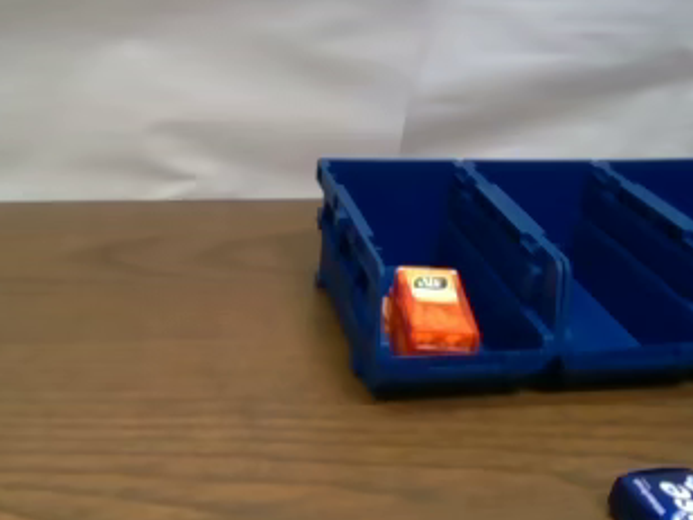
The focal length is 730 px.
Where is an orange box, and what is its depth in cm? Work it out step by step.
Position in the image: (430, 325)
Opposite edges: (385, 311), (469, 308)
Size in the image = √((469 - 385)² + (311 - 308)²) = 84 px
Physical size ≈ 4.4 cm
Depth = focal length · physical size / size in the image = 730 · 4.4 / 84 = 38.2 cm
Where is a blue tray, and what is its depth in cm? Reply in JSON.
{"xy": [651, 269], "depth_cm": 44.0}
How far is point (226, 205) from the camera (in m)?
0.62
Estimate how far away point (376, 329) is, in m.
0.38
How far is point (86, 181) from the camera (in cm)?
59.1
